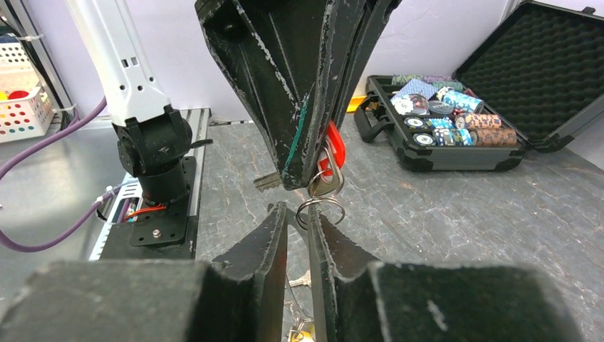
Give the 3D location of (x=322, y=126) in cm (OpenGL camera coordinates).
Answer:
(0.9, 1.8, -12.2)

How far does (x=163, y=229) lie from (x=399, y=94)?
1.704 ft

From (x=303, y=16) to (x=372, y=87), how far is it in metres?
0.64

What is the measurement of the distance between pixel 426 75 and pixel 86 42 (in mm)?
723

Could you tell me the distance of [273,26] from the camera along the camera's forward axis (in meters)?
0.12

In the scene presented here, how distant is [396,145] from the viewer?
1.838 ft

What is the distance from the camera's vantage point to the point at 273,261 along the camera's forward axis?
0.08 meters

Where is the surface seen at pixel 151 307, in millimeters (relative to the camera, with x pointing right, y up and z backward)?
(-15, -14, -31)

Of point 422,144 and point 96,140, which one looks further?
point 96,140

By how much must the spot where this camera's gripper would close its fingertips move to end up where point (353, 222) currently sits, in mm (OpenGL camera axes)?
(78, -56, -293)

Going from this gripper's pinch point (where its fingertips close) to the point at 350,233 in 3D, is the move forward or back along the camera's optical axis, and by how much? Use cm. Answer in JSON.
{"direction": "forward", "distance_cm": 27.7}

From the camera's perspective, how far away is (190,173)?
516mm

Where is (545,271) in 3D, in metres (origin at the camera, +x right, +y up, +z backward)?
(0.303, -0.122, -0.377)

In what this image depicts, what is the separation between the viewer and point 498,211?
460 millimetres

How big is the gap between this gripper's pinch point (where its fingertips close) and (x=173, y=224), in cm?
33.3

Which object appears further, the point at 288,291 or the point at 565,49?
the point at 565,49

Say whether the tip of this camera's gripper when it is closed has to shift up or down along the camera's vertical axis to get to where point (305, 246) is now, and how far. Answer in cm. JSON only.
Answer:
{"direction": "down", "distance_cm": 8.2}

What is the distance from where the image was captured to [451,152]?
0.50 m

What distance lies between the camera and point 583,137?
586 millimetres

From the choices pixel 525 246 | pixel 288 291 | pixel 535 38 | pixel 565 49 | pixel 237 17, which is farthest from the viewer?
pixel 535 38

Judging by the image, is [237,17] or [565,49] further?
[565,49]

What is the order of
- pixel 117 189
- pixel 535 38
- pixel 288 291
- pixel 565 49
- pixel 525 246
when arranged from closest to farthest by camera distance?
pixel 288 291
pixel 525 246
pixel 117 189
pixel 565 49
pixel 535 38

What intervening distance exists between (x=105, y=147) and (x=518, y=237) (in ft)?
2.34

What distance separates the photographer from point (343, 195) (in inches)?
19.30

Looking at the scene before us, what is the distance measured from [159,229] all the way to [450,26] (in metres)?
0.75

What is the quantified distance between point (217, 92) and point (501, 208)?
610 mm

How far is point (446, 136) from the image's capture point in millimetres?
515
